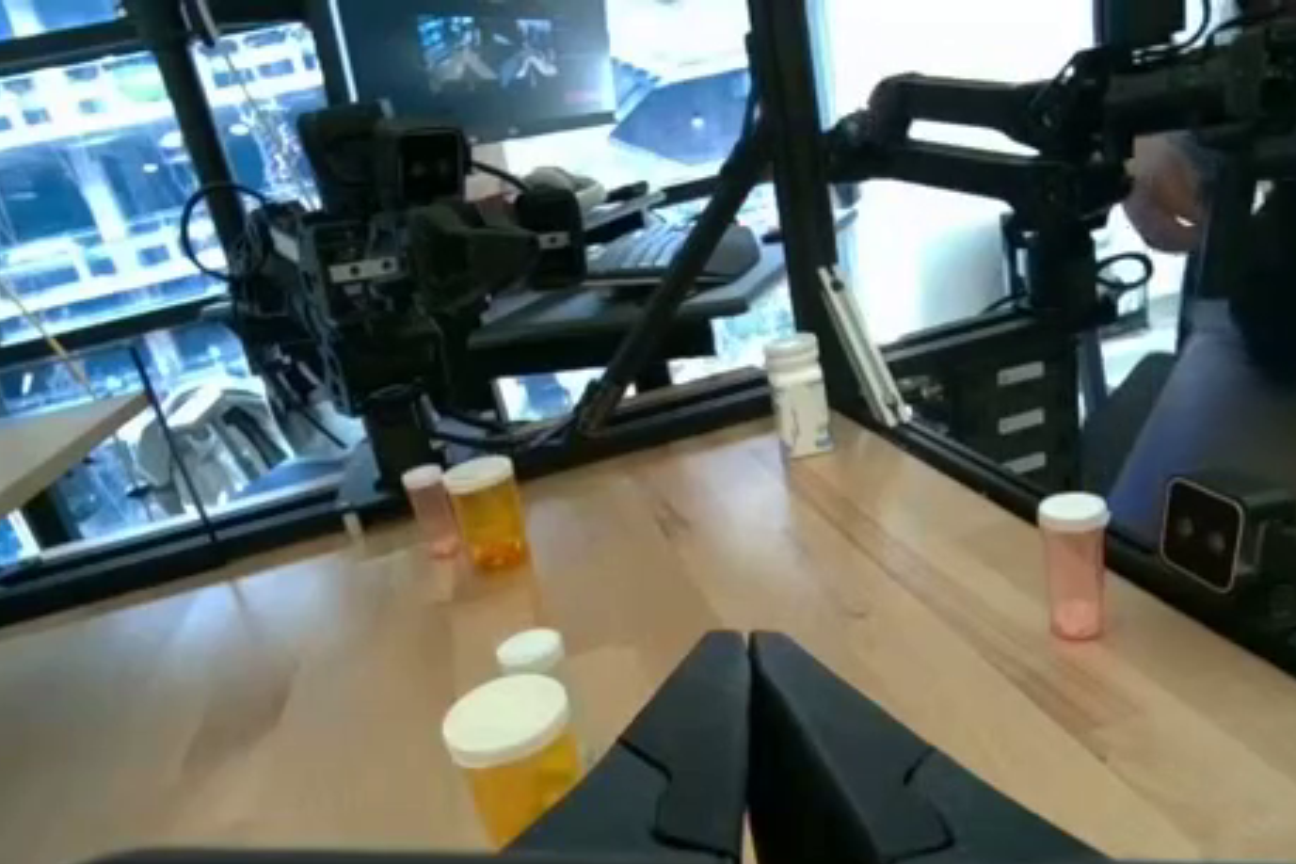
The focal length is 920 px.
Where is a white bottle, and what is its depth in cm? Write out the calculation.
Pixel: (797, 376)
Edge pixels: (789, 338), (809, 455)
Apparent size = sqrt((809 - 789)^2 + (455 - 338)^2) = 119 px
Actual size: about 8.7 cm
Distance from the camera = focal length * actual size / apparent size = 920 * 8.7 / 119 = 67.3 cm
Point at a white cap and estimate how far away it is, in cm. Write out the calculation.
Pixel: (506, 718)
Edge pixels: (444, 740), (564, 700)
Apparent size = sqrt((564 - 444)^2 + (740 - 700)^2) = 126 px
Actual size: about 4.4 cm
Distance from the camera = focal length * actual size / apparent size = 920 * 4.4 / 126 = 32.1 cm
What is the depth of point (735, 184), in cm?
74.9
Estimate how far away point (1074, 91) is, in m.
0.56
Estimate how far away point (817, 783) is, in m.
0.07
